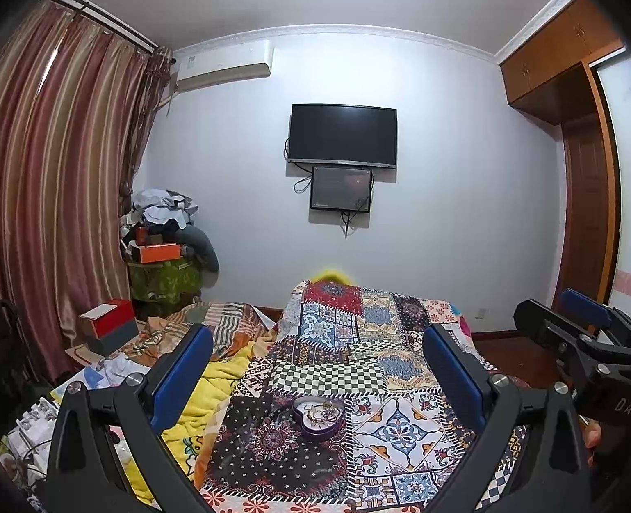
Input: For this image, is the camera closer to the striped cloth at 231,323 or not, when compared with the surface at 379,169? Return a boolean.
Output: true
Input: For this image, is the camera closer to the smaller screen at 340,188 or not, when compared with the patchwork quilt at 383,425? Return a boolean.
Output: false
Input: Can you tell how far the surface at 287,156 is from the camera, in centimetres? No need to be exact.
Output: ~161 cm
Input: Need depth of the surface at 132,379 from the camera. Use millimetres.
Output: ~64 mm
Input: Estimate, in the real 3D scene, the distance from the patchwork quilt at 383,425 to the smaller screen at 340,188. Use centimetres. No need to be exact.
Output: ~143 cm
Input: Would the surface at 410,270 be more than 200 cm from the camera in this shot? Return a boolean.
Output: false
